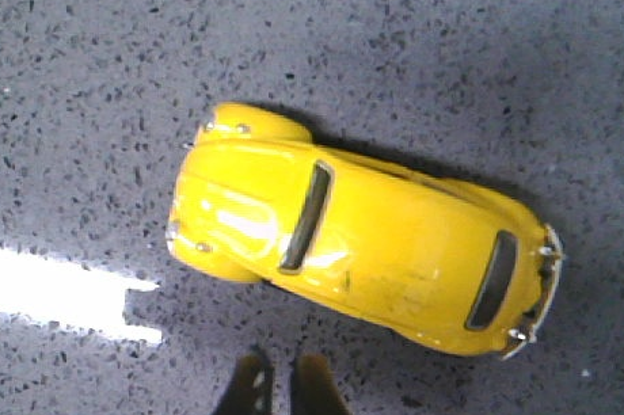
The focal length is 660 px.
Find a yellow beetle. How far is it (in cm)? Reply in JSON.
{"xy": [440, 259], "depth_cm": 16.4}
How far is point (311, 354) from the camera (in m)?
0.205
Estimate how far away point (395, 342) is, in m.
0.205
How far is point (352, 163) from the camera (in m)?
0.170
